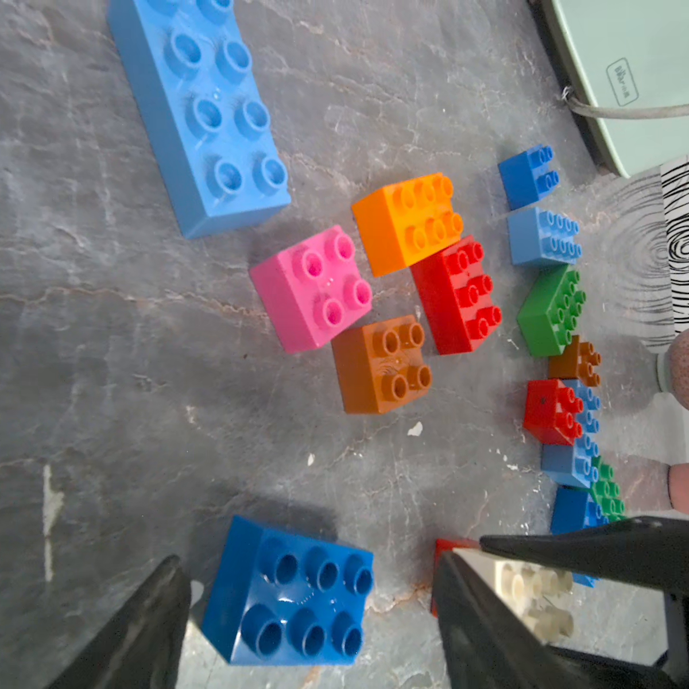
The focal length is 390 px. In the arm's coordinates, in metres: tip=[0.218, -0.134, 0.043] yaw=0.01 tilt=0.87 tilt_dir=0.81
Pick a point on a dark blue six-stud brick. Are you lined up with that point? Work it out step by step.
Dark blue six-stud brick: pixel (290, 591)
Spot straight below the gripper: (271, 546)
Gap right in the image: about 0.006 m
Gap up in the image: about -0.013 m
Image right, in the arm's axes = (cos(yaw), sin(yaw)) = (cos(0.01), sin(0.01)) = (1.000, 0.010)
Image up, in the arm's axes = (-sin(yaw), cos(yaw)) = (-0.010, 1.000)
Move = gap right * image right + gap up * image up = 0.006 * (1.000, 0.010) + (-0.013) * (-0.010, 1.000) = (0.006, -0.013) m
Goal = tip + move = (0.218, -0.134) + (0.006, -0.013) = (0.224, -0.147) m
Length of the move = sqrt(0.006^2 + (-0.013)^2) = 0.014 m
Lined up (within 0.02 m)? 0.014 < 0.02, so yes
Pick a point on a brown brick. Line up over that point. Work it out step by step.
Brown brick: pixel (379, 363)
Spot straight below the gripper: (271, 546)
Gap right in the image: about 0.047 m
Gap up in the image: about 0.050 m
Image right, in the arm's axes = (cos(yaw), sin(yaw)) = (cos(0.01), sin(0.01)) = (1.000, 0.010)
Image up, in the arm's axes = (-sin(yaw), cos(yaw)) = (-0.010, 1.000)
Move = gap right * image right + gap up * image up = 0.047 * (1.000, 0.010) + 0.050 * (-0.010, 1.000) = (0.046, 0.050) m
Goal = tip + move = (0.218, -0.134) + (0.046, 0.050) = (0.264, -0.084) m
Length of the move = sqrt(0.046^2 + 0.050^2) = 0.068 m
Lined up already (within 0.02 m)? 0.068 >= 0.02, so no
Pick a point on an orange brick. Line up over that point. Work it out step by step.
Orange brick: pixel (407, 221)
Spot straight below the gripper: (271, 546)
Gap right in the image: about 0.068 m
Gap up in the image: about 0.107 m
Image right, in the arm's axes = (cos(yaw), sin(yaw)) = (cos(0.01), sin(0.01)) = (1.000, 0.010)
Image up, in the arm's axes = (-sin(yaw), cos(yaw)) = (-0.010, 1.000)
Move = gap right * image right + gap up * image up = 0.068 * (1.000, 0.010) + 0.107 * (-0.010, 1.000) = (0.067, 0.108) m
Goal = tip + move = (0.218, -0.134) + (0.067, 0.108) = (0.285, -0.026) m
Length of the move = sqrt(0.067^2 + 0.108^2) = 0.127 m
Lined up already (within 0.02 m)? 0.127 >= 0.02, so no
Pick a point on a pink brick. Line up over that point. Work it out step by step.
Pink brick: pixel (308, 287)
Spot straight below the gripper: (271, 546)
Gap right in the image: about 0.015 m
Gap up in the image: about 0.072 m
Image right, in the arm's axes = (cos(yaw), sin(yaw)) = (cos(0.01), sin(0.01)) = (1.000, 0.010)
Image up, in the arm's axes = (-sin(yaw), cos(yaw)) = (-0.010, 1.000)
Move = gap right * image right + gap up * image up = 0.015 * (1.000, 0.010) + 0.072 * (-0.010, 1.000) = (0.014, 0.072) m
Goal = tip + move = (0.218, -0.134) + (0.014, 0.072) = (0.232, -0.062) m
Length of the move = sqrt(0.014^2 + 0.072^2) = 0.073 m
Lined up already (within 0.02 m)? 0.073 >= 0.02, so no
